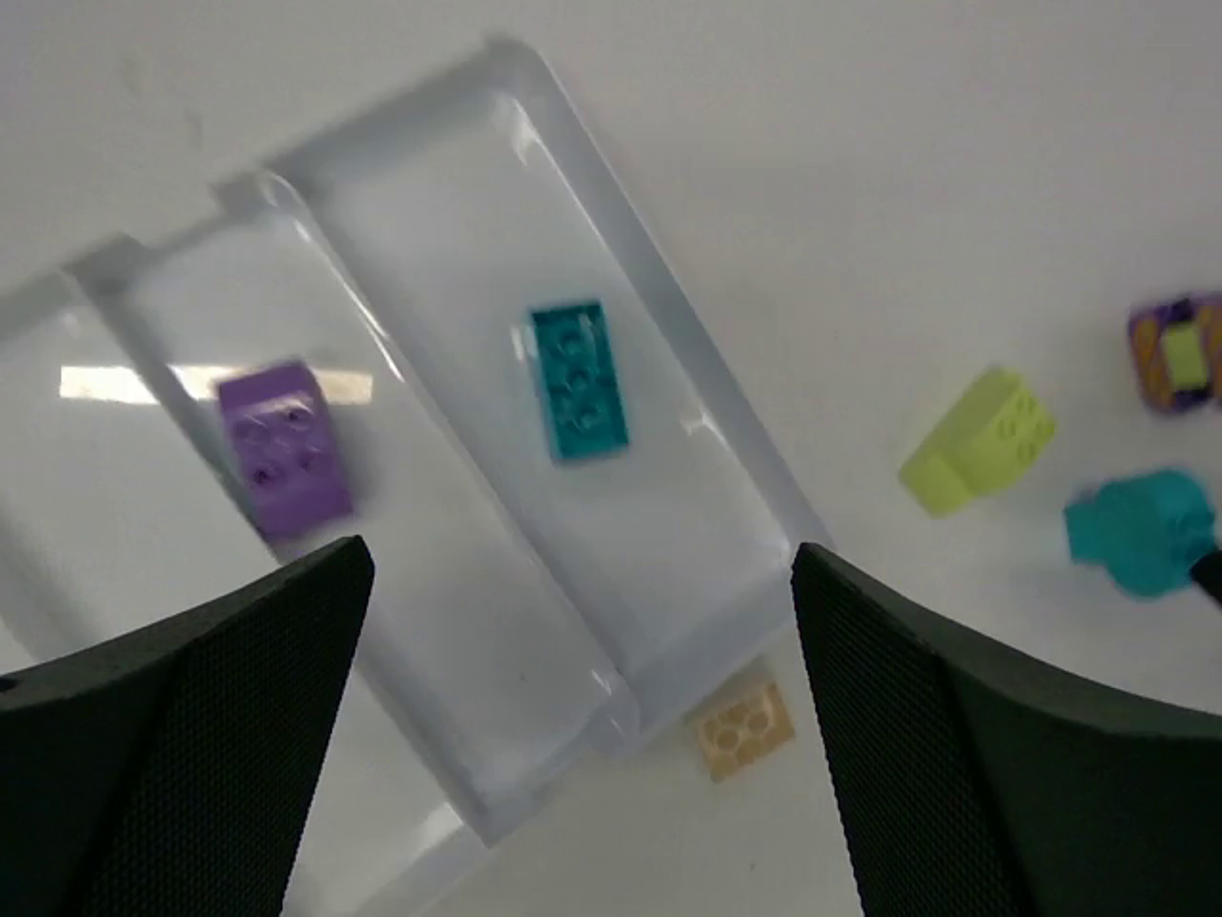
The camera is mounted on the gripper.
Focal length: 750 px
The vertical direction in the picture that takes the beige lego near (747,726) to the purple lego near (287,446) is up.
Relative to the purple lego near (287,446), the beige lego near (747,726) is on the right in the image.
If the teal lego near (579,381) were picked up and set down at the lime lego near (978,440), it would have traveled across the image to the right.
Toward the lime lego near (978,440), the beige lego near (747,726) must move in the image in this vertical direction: up.
